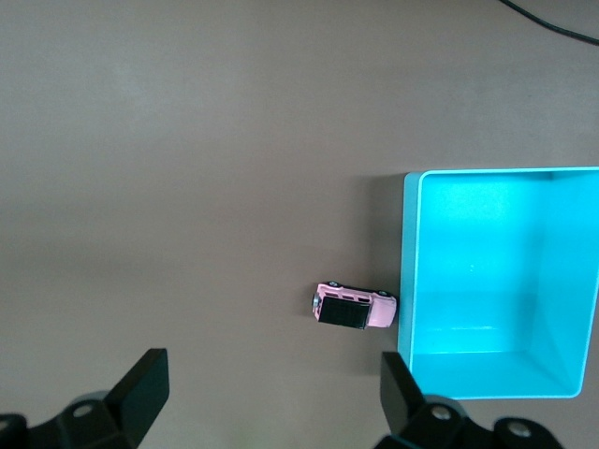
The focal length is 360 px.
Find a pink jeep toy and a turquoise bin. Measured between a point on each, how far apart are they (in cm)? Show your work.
Pink jeep toy: pixel (340, 304), depth ≈ 53.3 cm
Turquoise bin: pixel (500, 252), depth ≈ 55.6 cm
Gap in the image plane ≈ 26.1 cm
Depth gap = 55.6 - 53.3 = 2.3 cm
Straight-line distance = sqrt(gap in the image plane^2 + depth gap^2) = sqrt(26.1^2 + 2.3^2) = 26.2 cm
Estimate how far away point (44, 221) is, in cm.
54.2
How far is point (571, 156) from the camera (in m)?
0.53
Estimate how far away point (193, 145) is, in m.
0.52
